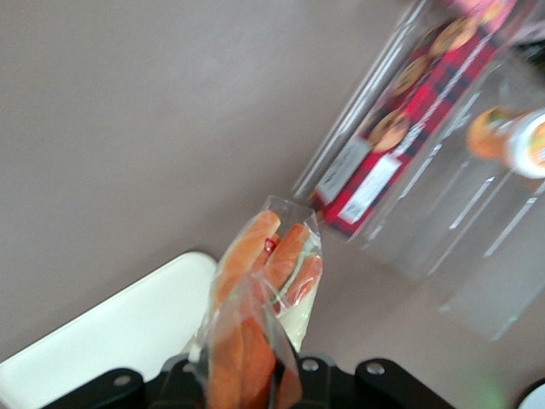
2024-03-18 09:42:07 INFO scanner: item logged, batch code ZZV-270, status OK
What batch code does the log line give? ZZV-270
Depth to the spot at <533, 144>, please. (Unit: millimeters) It's 309 mm away.
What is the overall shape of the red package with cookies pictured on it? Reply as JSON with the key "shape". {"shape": "rectangular"}
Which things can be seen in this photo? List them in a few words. bag of orange-brown food, red cookie package, clear plastic bins, orange-and-white container, white panel, black gripper
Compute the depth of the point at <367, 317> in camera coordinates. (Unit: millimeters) Looks like 550 mm.
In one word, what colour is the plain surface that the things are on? Grey
